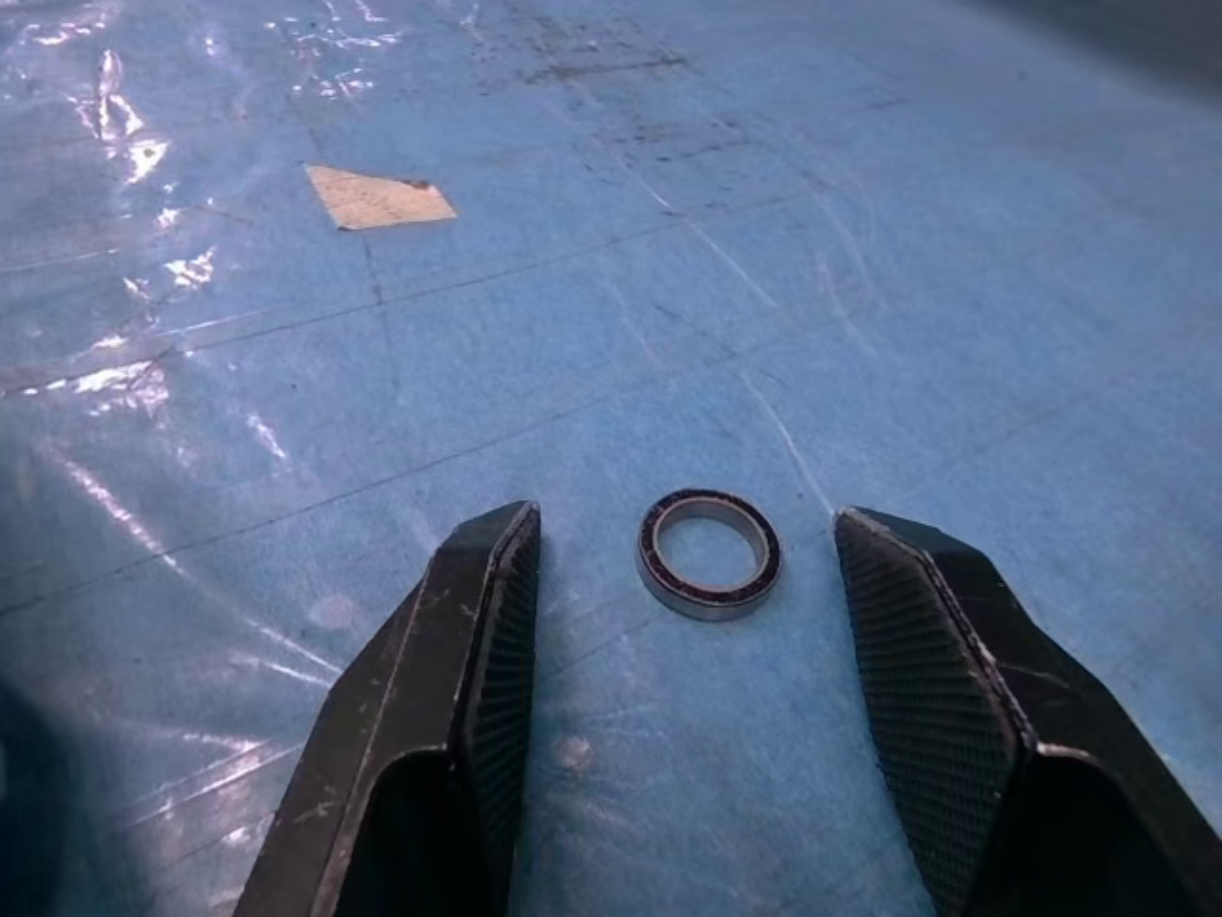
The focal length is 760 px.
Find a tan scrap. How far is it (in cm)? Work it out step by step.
Location: (379, 197)
Endpoints: (317, 195), (452, 217)
Size in the image = sqrt((452 - 317)^2 + (217 - 195)^2) = 137 px
True size ≈ 3.0 cm
Depth = focal length * true size / size in the image = 760 * 3.0 / 137 = 16.6 cm
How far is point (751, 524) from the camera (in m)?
0.107
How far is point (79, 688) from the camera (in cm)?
8.5
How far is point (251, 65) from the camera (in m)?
0.198
